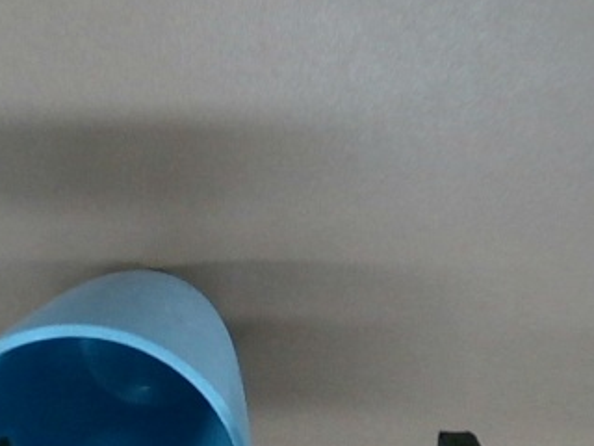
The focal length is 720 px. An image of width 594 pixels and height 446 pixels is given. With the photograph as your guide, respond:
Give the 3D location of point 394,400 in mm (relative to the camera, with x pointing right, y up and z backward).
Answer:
(35, -64, -265)

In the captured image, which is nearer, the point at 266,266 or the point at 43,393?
the point at 43,393

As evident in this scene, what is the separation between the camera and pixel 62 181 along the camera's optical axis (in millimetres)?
248

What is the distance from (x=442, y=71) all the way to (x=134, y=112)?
10.7cm

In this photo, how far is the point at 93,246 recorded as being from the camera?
0.827 feet

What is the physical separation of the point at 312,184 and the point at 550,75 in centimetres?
9.0

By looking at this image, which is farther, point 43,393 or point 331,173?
point 331,173

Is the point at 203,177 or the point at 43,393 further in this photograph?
the point at 203,177

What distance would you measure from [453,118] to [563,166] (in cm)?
4.2

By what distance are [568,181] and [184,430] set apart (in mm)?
160

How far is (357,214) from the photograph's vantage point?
253 millimetres

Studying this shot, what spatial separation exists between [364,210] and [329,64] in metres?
0.052

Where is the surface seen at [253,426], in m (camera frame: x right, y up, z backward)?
(-0.016, -0.074, -0.265)

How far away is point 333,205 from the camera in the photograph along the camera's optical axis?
9.93 inches

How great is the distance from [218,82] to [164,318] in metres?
0.095

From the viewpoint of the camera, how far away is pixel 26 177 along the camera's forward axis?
0.247 meters

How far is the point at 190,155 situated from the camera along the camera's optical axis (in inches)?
9.75

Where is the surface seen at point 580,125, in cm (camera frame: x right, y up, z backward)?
(9.8, 3.4, -25.0)

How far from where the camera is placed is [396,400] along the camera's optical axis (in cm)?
26.5

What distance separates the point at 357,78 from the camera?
245mm

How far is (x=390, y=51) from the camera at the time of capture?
24.4 centimetres
